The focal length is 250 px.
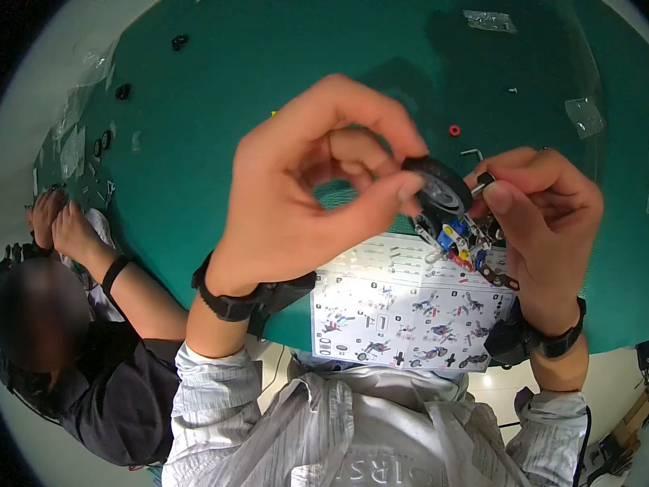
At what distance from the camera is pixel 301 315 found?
29.1 centimetres

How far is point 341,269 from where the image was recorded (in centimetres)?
25.6

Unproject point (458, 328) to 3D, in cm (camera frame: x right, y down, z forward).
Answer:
(14.7, 9.4, 23.8)

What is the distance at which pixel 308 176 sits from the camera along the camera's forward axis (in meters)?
0.145

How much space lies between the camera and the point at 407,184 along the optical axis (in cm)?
10.8

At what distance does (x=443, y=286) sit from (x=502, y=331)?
78 mm

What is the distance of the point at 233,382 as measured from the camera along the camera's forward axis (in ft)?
0.856

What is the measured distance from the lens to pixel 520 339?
0.159m

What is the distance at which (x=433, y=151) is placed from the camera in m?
0.195

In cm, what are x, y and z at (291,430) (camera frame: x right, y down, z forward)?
(-5.1, 24.5, 26.2)

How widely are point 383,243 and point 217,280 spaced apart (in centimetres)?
15.2

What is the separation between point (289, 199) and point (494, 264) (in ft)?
0.480

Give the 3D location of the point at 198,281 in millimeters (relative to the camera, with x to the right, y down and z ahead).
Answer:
(-101, 29, 180)

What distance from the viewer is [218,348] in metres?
0.256

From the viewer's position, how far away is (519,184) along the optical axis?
90 mm
